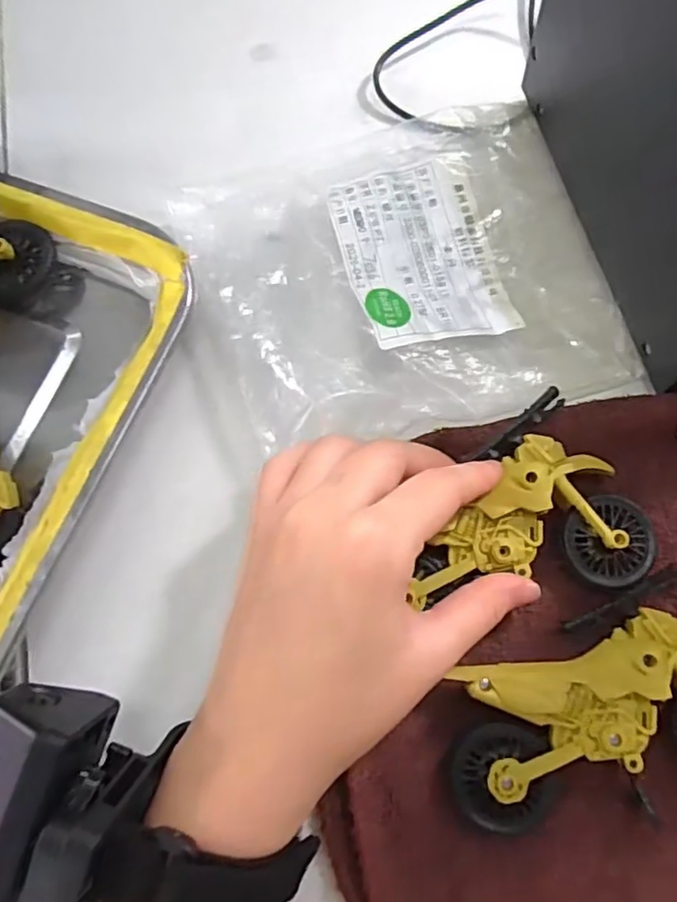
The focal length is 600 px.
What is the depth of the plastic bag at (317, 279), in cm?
27.1
